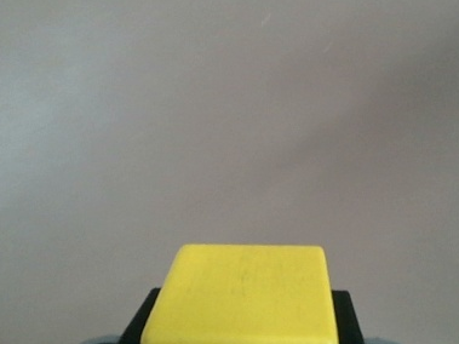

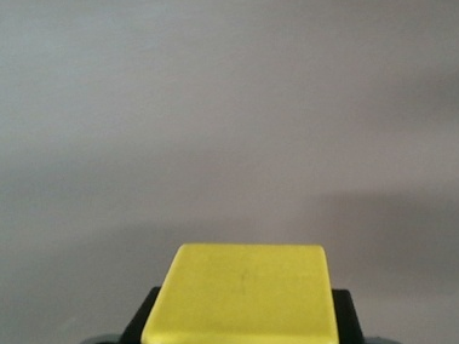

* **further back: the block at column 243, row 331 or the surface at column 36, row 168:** The surface at column 36, row 168
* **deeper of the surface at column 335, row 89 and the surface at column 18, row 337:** The surface at column 18, row 337
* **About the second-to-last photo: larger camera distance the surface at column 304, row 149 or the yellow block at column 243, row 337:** The surface at column 304, row 149
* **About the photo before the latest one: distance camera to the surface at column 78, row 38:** 458 millimetres
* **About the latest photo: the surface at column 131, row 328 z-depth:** 137 millimetres
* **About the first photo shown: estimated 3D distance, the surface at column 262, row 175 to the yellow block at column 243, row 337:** 386 millimetres
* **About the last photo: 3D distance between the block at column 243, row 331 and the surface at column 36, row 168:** 207 millimetres
